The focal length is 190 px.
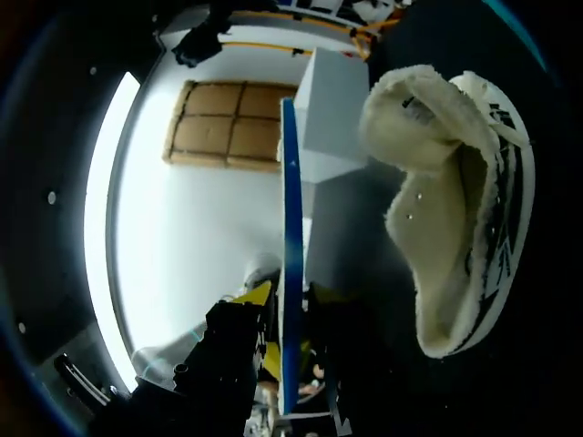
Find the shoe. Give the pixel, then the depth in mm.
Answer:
(455, 210), 125 mm

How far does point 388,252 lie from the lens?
271 mm

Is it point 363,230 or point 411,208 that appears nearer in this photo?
point 411,208

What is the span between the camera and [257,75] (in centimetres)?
146.4

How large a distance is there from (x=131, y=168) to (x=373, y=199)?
2.013 meters

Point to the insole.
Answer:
(291, 182)

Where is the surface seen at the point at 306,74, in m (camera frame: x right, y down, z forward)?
(0.042, -0.419, 0.458)

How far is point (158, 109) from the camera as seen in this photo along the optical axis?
1363mm

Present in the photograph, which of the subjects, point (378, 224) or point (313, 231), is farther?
point (313, 231)

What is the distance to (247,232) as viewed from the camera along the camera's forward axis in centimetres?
150.4

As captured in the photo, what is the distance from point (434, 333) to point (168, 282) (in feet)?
6.067

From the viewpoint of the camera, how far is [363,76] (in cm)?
35.3

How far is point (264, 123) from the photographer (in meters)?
1.391

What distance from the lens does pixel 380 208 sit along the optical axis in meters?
0.309

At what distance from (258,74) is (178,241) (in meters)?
1.691

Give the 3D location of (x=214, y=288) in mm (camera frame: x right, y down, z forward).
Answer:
(-657, 610, 1467)

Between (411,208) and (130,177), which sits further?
(130,177)

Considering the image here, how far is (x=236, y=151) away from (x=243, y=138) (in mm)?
116

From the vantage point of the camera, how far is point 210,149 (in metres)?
1.365
